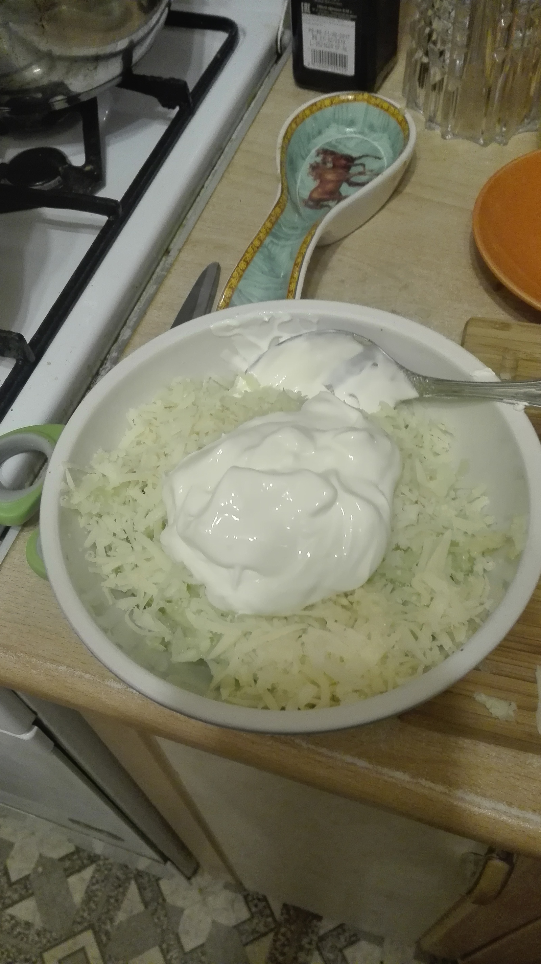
From the camera's viewpoint, the farther of the sour cream dollop seen at (285,507) and the knife blade is the knife blade.
A gripper closing on the sour cream dollop seen at (285,507) needs an opening of about 11 centimetres.
The teal and gold spoon rest seen at (324,188) has a depth from the camera of 56 centimetres.
